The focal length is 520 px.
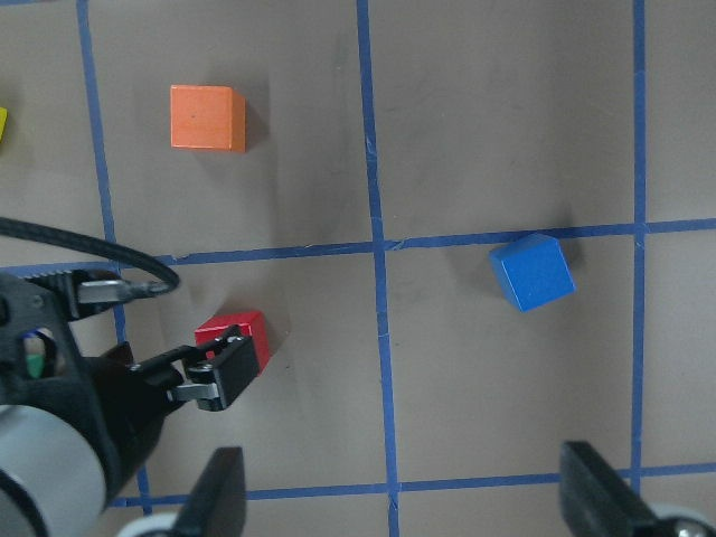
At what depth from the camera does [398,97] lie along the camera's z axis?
457 millimetres

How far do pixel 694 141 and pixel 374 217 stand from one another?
11.48 inches

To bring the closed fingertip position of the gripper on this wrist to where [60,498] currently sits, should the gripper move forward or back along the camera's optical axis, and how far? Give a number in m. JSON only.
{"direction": "forward", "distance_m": 0.054}

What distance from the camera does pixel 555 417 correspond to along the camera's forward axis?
499mm

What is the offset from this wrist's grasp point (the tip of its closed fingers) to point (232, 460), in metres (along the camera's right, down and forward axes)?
(-0.045, -0.007, -0.024)

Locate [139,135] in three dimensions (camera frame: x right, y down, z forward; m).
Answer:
(-0.197, -0.118, 0.464)

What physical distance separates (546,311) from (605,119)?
0.179 metres

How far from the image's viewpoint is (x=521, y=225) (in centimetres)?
47.2

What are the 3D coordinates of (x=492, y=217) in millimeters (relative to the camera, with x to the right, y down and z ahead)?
(120, -46, 471)

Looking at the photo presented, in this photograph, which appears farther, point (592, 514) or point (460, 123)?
point (460, 123)

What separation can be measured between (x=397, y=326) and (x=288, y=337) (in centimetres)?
10.3

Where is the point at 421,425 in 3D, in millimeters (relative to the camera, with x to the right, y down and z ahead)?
(59, 151, 501)

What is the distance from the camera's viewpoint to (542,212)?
47.0 centimetres

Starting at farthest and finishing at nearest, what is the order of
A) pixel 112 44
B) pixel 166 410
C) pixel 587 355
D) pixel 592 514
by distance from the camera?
pixel 587 355 → pixel 112 44 → pixel 166 410 → pixel 592 514

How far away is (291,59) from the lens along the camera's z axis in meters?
0.453

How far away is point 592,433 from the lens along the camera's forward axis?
19.71 inches

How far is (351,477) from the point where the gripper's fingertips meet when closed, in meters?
0.379

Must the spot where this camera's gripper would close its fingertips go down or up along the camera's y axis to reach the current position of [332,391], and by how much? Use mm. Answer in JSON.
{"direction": "down", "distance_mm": 59}

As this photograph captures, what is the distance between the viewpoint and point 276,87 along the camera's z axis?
0.456 m

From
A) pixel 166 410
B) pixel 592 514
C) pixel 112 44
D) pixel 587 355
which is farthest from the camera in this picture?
pixel 587 355

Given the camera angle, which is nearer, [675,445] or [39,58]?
[39,58]

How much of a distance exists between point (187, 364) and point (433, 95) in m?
0.301

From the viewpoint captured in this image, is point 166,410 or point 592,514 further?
point 166,410

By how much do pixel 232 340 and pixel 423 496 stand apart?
261 mm

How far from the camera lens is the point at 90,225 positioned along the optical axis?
0.476 metres

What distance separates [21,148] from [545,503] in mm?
596

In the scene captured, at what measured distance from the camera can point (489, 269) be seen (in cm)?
47.8
